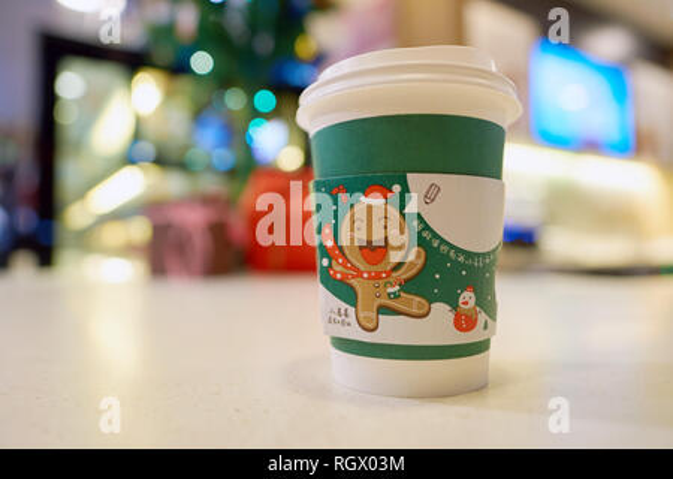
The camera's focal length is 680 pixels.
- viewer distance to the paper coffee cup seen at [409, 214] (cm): 27.2
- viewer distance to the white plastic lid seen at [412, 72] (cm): 27.1
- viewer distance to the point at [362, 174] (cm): 28.1
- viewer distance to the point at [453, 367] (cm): 27.8
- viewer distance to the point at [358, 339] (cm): 27.8
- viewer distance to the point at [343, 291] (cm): 28.4
